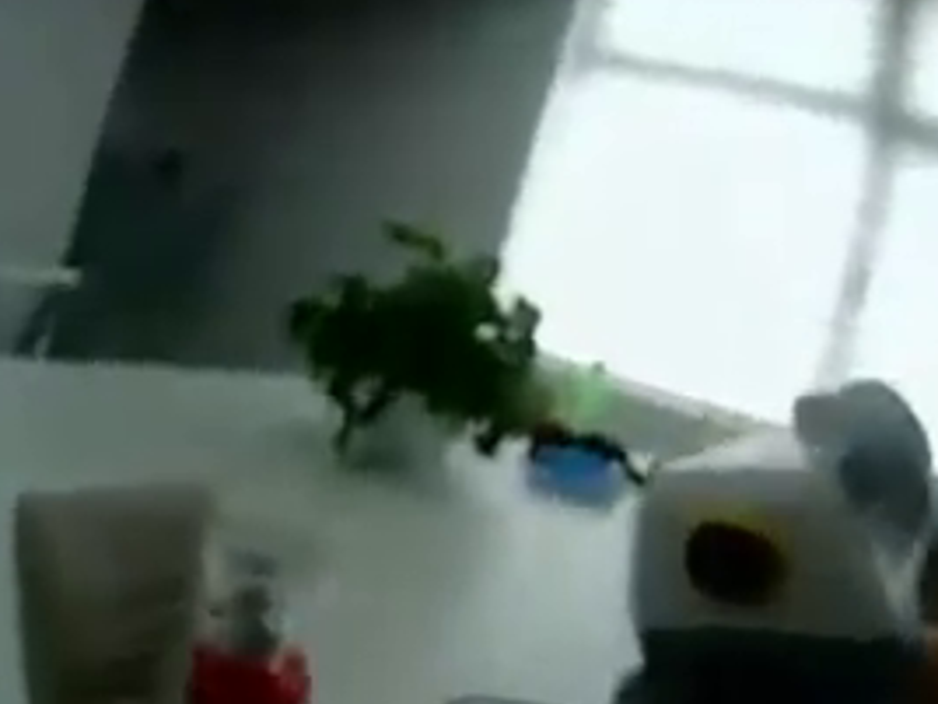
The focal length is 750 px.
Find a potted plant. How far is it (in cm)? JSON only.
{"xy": [421, 355], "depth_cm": 99.6}
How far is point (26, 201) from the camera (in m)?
2.421
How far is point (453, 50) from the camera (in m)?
2.624
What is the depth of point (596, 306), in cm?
247.8
